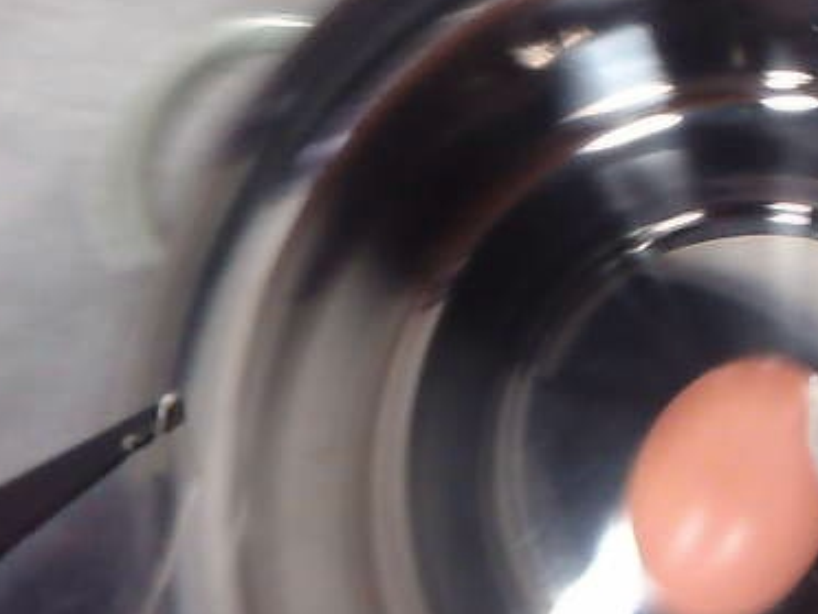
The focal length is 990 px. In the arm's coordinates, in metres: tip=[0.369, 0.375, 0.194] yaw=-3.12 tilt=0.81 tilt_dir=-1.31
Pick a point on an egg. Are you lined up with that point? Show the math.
Egg: pixel (733, 494)
Going straight down, the gripper lands at: (645, 553)
Gap right in the image ≈ 0.028 m
Gap up in the image ≈ 0.002 m
Image right, in the arm's axes = (cos(yaw), sin(yaw)) = (cos(-3.12), sin(-3.12)) = (-1.000, -0.022)
Image up, in the arm's axes = (-sin(yaw), cos(yaw)) = (0.022, -1.000)
Move = gap right × image right + gap up × image up = 0.028 × (-1.000, -0.022) + 0.002 × (0.022, -1.000) = (-0.028, -0.003) m
New position = tip + move = (0.369, 0.375) + (-0.028, -0.003) = (0.341, 0.372) m
Length of the move = √((-0.028)² + (-0.003)²) = 0.028 m
Lined up (within 0.02 m)? 0.028 ≥ 0.02, so no
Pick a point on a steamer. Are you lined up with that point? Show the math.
Steamer: pixel (447, 366)
Going straight down, the gripper lands at: (645, 553)
Gap right in the image ≈ -0.040 m
Gap up in the image ≈ 0.039 m
Image right, in the arm's axes = (cos(yaw), sin(yaw)) = (cos(-3.12), sin(-3.12)) = (-1.000, -0.022)
Image up, in the arm's axes = (-sin(yaw), cos(yaw)) = (0.022, -1.000)
Move = gap right × image right + gap up × image up = -0.040 × (-1.000, -0.022) + 0.039 × (0.022, -1.000) = (0.041, -0.038) m
New position = tip + move = (0.369, 0.375) + (0.041, -0.038) = (0.410, 0.337) m
Length of the move = √(0.041² + (-0.038)²) = 0.056 m
Lined up (within 0.02 m)? 0.056 ≥ 0.02, so no
